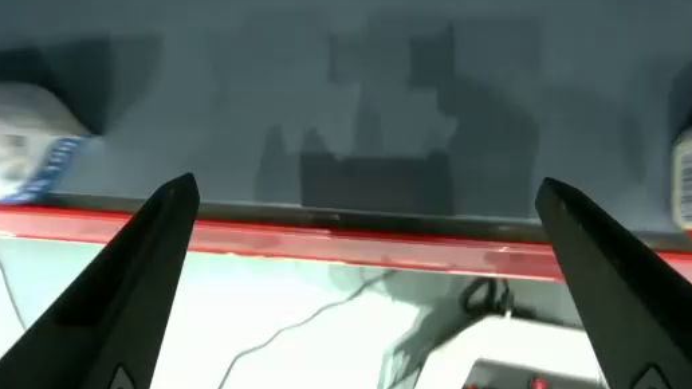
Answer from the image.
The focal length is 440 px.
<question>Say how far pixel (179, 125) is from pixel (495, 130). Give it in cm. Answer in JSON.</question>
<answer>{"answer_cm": 16.4}</answer>
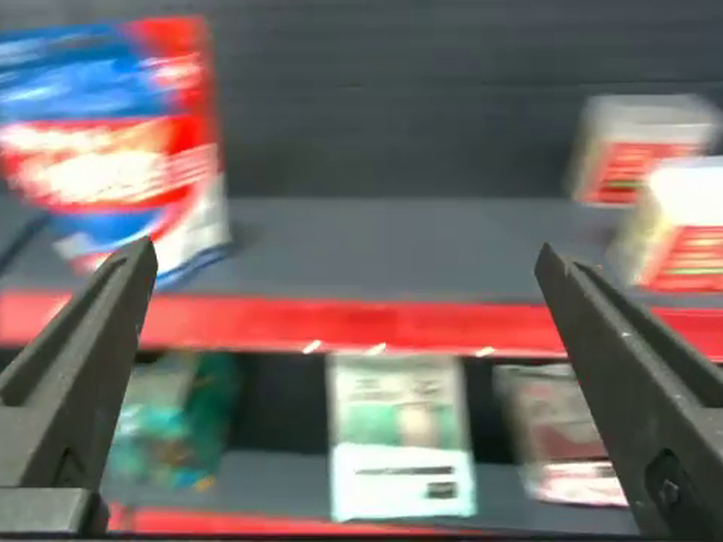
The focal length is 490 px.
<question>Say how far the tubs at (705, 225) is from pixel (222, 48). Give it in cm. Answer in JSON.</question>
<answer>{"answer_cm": 49.9}</answer>
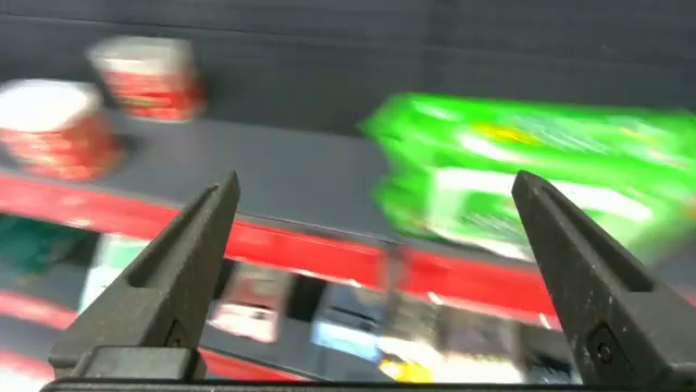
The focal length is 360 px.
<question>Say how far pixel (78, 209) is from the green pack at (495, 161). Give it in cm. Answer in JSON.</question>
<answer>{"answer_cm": 40.3}</answer>
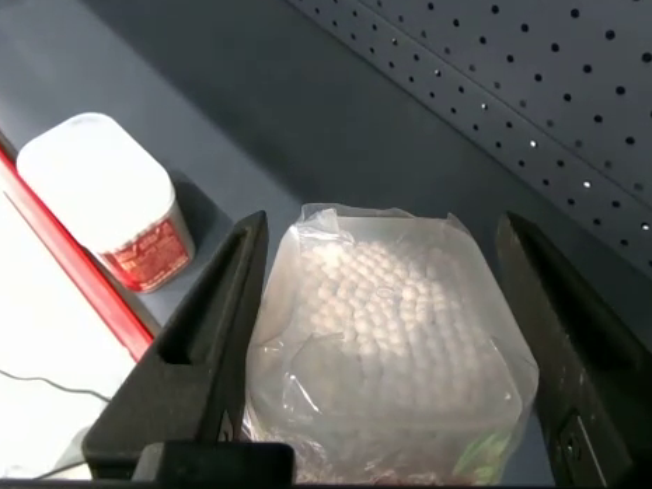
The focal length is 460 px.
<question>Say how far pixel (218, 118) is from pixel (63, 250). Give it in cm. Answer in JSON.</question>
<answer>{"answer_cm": 16.3}</answer>
